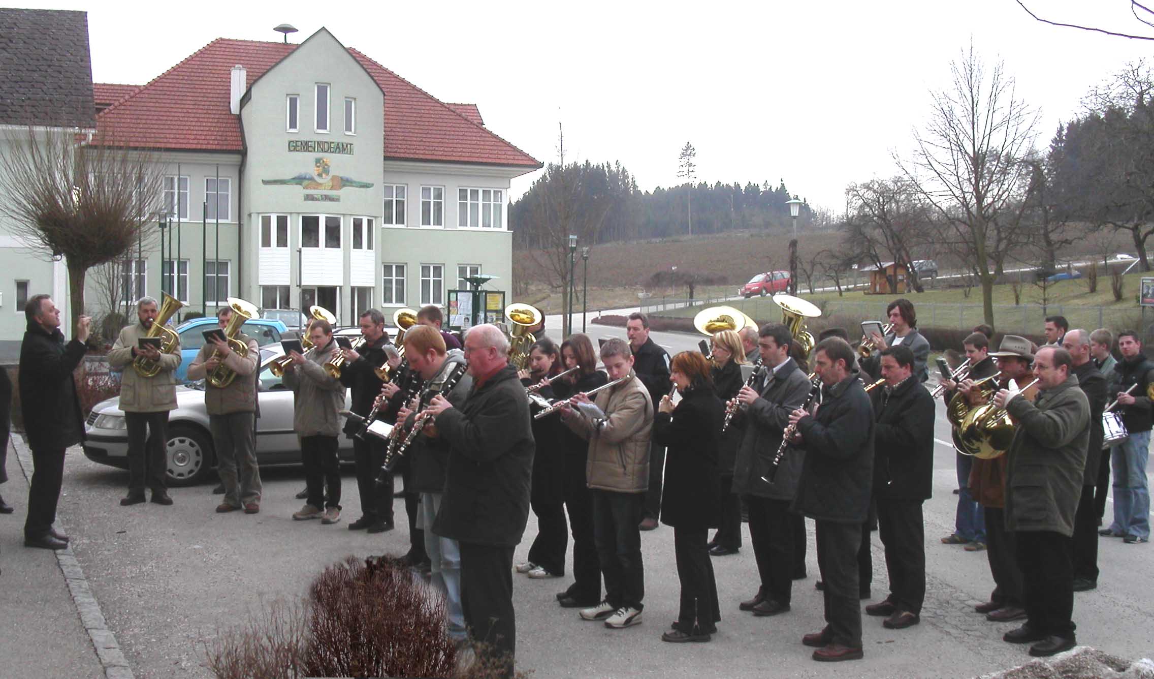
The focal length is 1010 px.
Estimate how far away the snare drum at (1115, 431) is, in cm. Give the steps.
Endpoints: (1111, 411), (1111, 447)
Physical size ≈ 26.1 cm
Size in the image = 447 - 411 = 36 px
Depth = focal length * physical size / size in the image = 1010 * 26.1 / 36 = 732.2 cm
